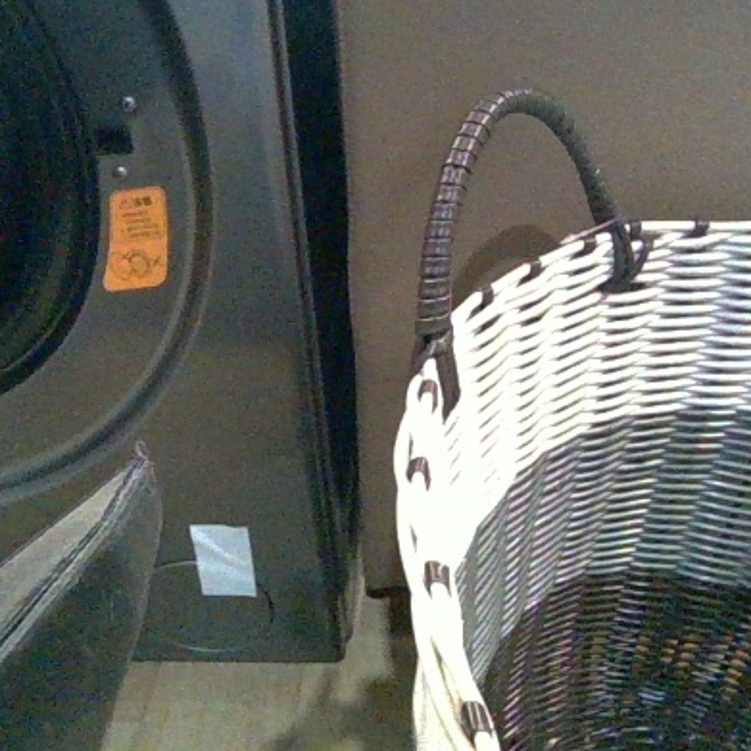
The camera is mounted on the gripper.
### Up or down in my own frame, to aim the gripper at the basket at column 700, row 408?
You'd move down.

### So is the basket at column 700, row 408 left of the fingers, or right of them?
I'm going with right.

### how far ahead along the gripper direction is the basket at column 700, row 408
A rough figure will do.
0.27 metres from the fingertips.

